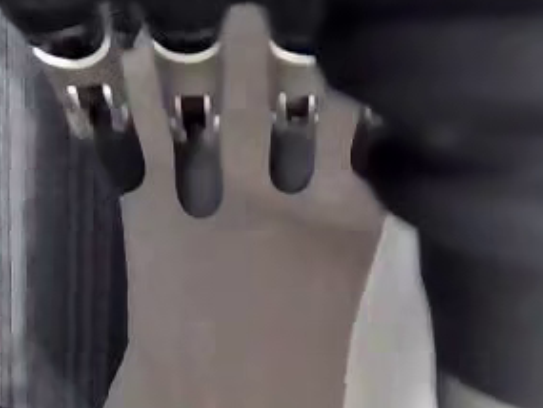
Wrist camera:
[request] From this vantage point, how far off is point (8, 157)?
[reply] Approximately 63.9 centimetres
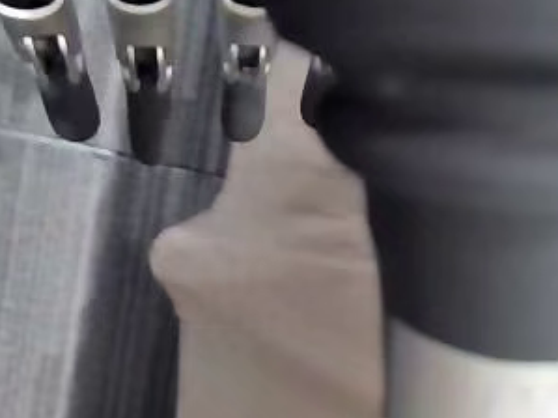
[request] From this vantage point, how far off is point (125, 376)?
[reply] Approximately 64.8 centimetres
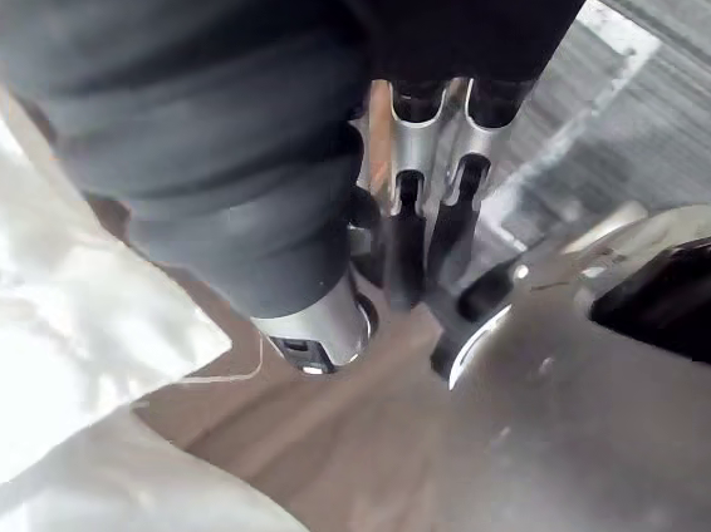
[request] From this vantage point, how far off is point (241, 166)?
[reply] Approximately 5.1 centimetres
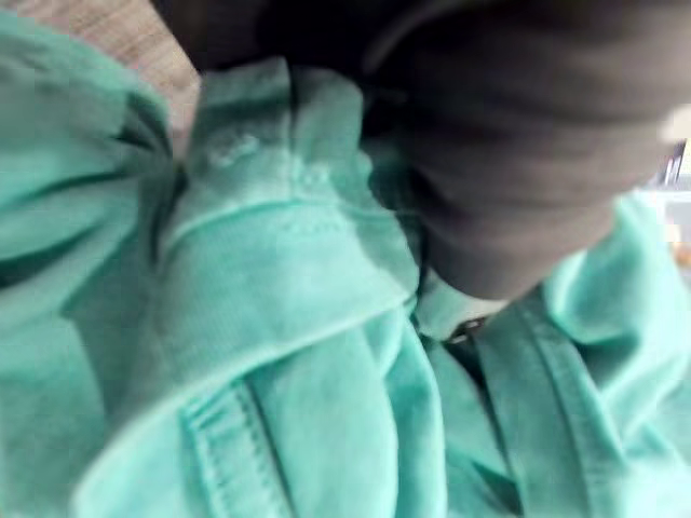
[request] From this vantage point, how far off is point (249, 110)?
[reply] Approximately 7.1 centimetres
